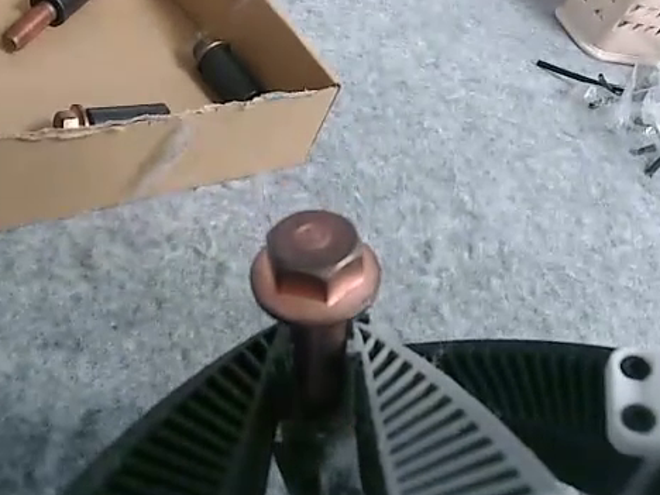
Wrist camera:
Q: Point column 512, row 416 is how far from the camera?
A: 11.9 cm
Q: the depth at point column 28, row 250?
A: 23.1 cm
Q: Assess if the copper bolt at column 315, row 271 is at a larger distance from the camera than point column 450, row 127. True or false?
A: false
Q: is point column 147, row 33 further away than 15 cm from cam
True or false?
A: true
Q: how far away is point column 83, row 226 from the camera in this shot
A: 24.6 cm
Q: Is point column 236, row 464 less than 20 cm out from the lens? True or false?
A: true
